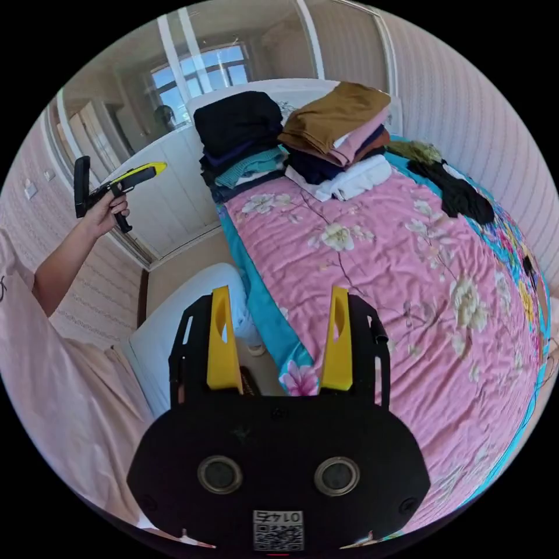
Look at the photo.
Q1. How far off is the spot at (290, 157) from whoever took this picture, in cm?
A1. About 35.6 cm

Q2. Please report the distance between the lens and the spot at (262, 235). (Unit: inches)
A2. About 13.0 in

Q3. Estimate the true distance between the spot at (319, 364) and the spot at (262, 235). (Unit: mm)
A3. About 262 mm

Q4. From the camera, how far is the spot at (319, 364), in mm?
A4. About 206 mm

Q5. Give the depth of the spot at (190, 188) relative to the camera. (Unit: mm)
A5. About 775 mm

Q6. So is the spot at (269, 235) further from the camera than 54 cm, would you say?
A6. No

